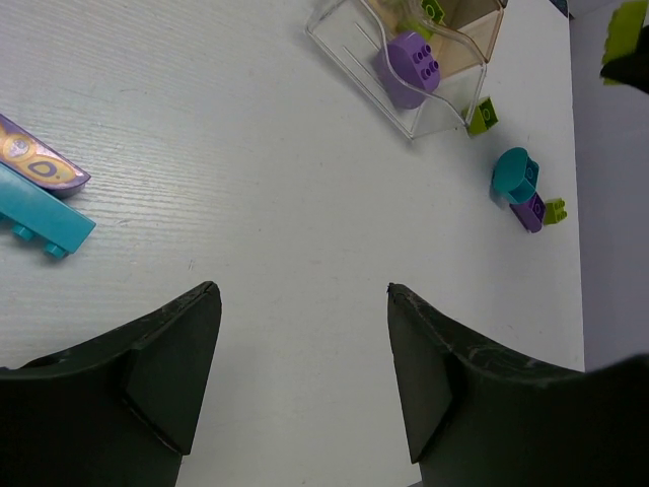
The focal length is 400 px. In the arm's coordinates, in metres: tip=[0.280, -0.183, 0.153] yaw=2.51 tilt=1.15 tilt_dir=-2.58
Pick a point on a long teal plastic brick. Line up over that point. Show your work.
Long teal plastic brick: at (37, 213)
Where the gripper would land: (173, 294)
Error right in the picture ≈ -0.079 m
Error up in the picture ≈ 0.039 m
Picture right, in the arm's axes = (cos(yaw), sin(yaw)) = (cos(2.51), sin(2.51)) = (-0.807, 0.590)
Picture up, in the arm's axes = (-sin(yaw), cos(yaw)) = (-0.590, -0.807)
Move = error right × picture right + error up × picture up = -0.079 × (-0.807, 0.590) + 0.039 × (-0.590, -0.807) = (0.041, -0.078) m
New position = tip + move = (0.280, -0.183) + (0.041, -0.078) = (0.321, -0.261) m
Length of the move = √(0.041² + (-0.078)²) = 0.088 m
Lined up before the move (within 0.02 m)? 0.088 ≥ 0.02, so no
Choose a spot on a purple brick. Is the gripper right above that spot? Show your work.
Purple brick: at (413, 63)
Where the gripper would land: (173, 294)
Error right in the picture ≈ 0.184 m
Error up in the picture ≈ 0.206 m
Picture right, in the arm's axes = (cos(yaw), sin(yaw)) = (cos(2.51), sin(2.51)) = (-0.807, 0.590)
Picture up, in the arm's axes = (-sin(yaw), cos(yaw)) = (-0.590, -0.807)
Move = error right × picture right + error up × picture up = 0.184 × (-0.807, 0.590) + 0.206 × (-0.590, -0.807) = (-0.270, -0.058) m
New position = tip + move = (0.280, -0.183) + (-0.270, -0.058) = (0.010, -0.241) m
Length of the move = √((-0.270)² + (-0.058)²) = 0.276 m
Lined up (within 0.02 m)? 0.276 ≥ 0.02, so no
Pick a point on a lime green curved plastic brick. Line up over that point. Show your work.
Lime green curved plastic brick: at (625, 25)
Where the gripper would land: (173, 294)
Error right in the picture ≈ 0.320 m
Error up in the picture ≈ 0.234 m
Picture right, in the arm's axes = (cos(yaw), sin(yaw)) = (cos(2.51), sin(2.51)) = (-0.807, 0.590)
Picture up, in the arm's axes = (-sin(yaw), cos(yaw)) = (-0.590, -0.807)
Move = error right × picture right + error up × picture up = 0.320 × (-0.807, 0.590) + 0.234 × (-0.590, -0.807) = (-0.396, 0.000) m
New position = tip + move = (0.280, -0.183) + (-0.396, 0.000) = (-0.116, -0.183) m
Length of the move = √((-0.396)² + 0.000²) = 0.396 m
Lined up before the move (within 0.02 m)? 0.396 ≥ 0.02, so no
